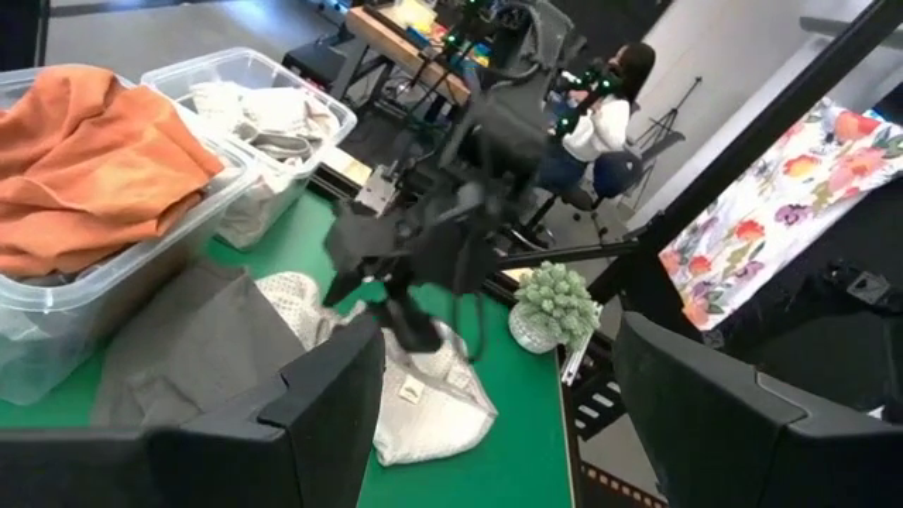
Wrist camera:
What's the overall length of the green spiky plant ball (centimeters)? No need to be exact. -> 18 cm
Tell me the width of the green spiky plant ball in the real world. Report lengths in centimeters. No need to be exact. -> 12 cm
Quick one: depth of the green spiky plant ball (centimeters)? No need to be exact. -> 83 cm
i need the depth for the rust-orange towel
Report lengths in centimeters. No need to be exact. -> 35 cm
